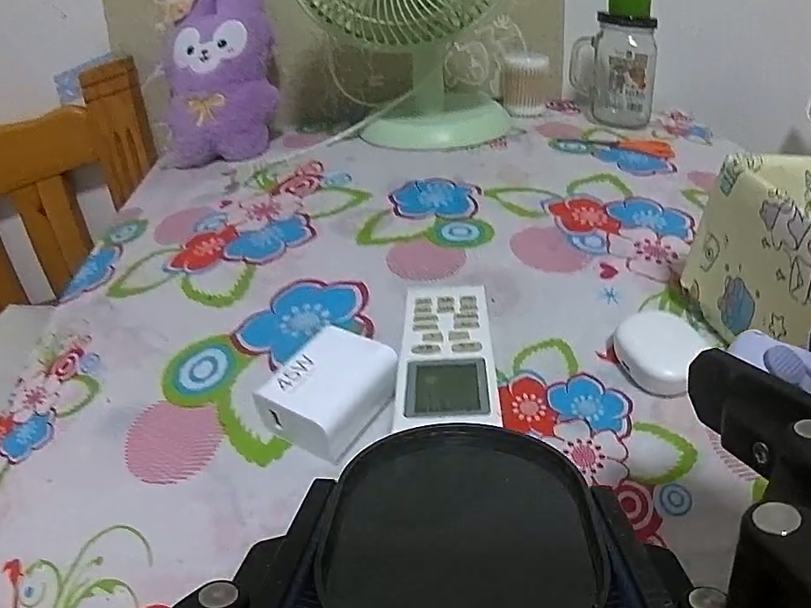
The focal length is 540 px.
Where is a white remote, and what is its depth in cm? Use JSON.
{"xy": [444, 359], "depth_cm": 24.7}
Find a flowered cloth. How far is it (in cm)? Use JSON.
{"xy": [132, 474], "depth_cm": 22.6}
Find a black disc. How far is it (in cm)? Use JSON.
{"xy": [463, 569], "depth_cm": 9.5}
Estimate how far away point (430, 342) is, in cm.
25.8
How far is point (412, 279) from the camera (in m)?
0.34
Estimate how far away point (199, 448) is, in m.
0.24
